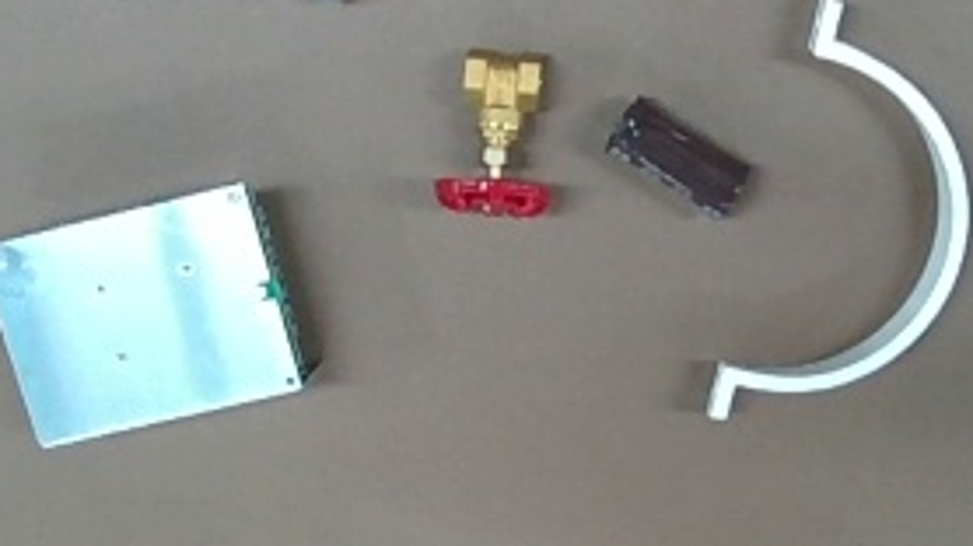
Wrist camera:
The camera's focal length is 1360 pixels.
For a two-finger grasp, how wide is the metal plate seen at (141, 313)? Roughly is fine.
13 centimeters
Find the real distance, not the image one, between the white curved clip seen at (810, 379) and the brass valve seen at (498, 82). Roughly is fine.
20 centimeters
